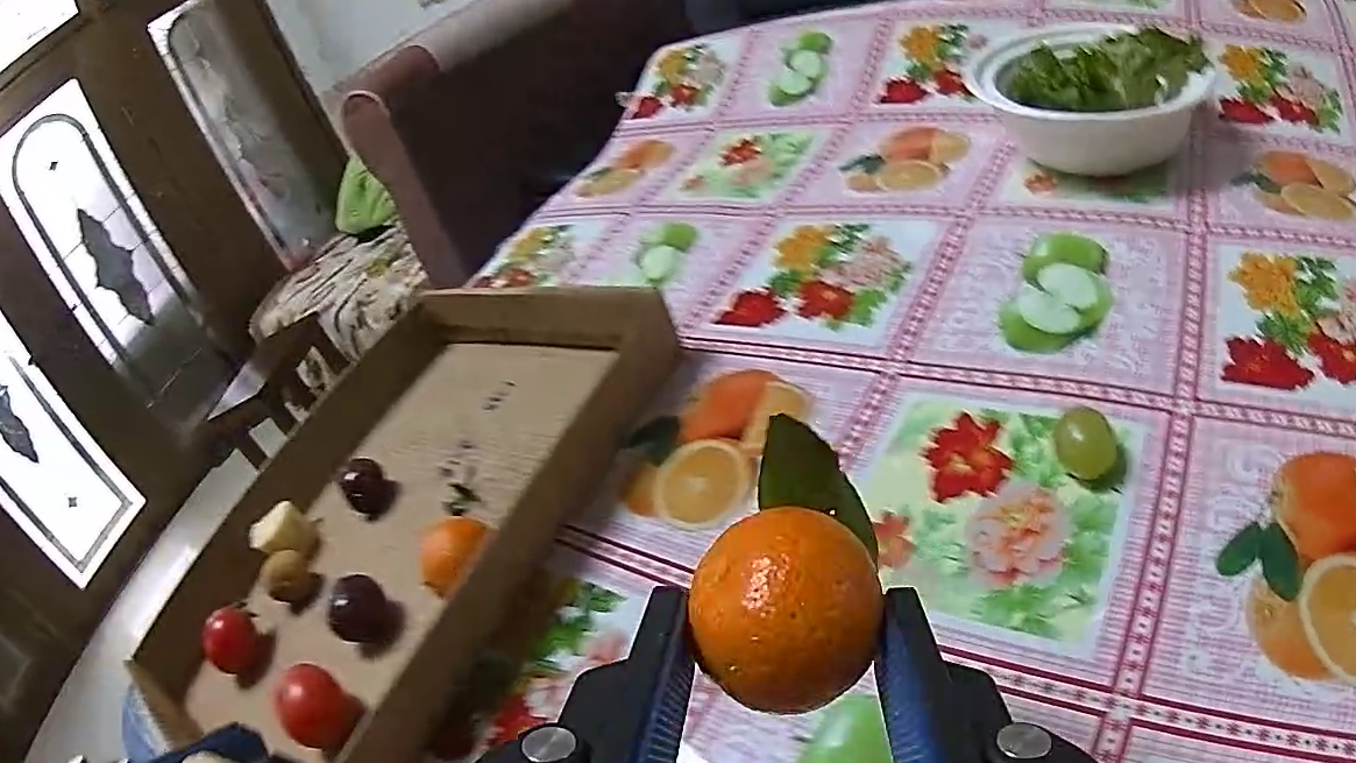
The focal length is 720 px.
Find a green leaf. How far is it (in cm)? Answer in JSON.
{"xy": [1280, 555], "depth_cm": 18.3}
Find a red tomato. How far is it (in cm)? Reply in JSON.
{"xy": [317, 712], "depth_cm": 21.4}
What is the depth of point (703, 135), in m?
0.552
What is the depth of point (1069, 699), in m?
0.180
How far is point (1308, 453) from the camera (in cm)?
20.3
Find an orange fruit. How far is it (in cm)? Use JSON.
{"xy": [782, 597], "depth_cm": 10.5}
